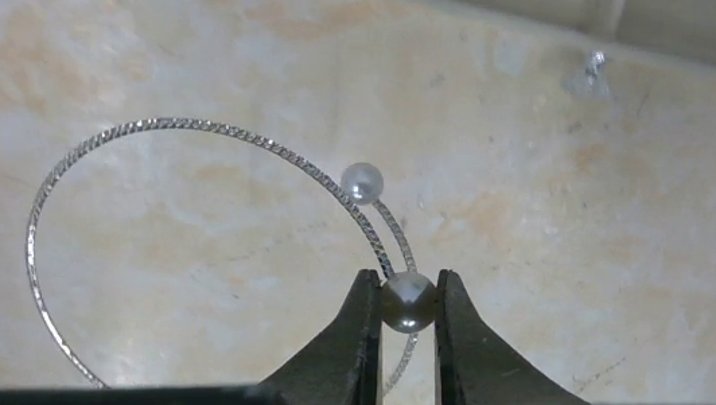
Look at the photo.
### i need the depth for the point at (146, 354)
The distance between the camera and the point at (146, 354) comes out to 0.291m.

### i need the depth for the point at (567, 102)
The distance between the camera and the point at (567, 102) comes out to 0.230m.

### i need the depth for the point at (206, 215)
The distance between the camera and the point at (206, 215) comes out to 0.260m.

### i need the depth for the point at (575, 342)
The distance between the camera and the point at (575, 342) comes out to 0.275m.

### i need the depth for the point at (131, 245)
The distance between the camera and the point at (131, 245) comes out to 0.268m.

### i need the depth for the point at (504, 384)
The distance between the camera and the point at (504, 384) comes out to 0.077m.

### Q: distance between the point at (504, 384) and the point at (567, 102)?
In the real scene, the point at (504, 384) and the point at (567, 102) are separated by 0.179m, point to point.

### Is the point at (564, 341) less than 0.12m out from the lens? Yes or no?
No

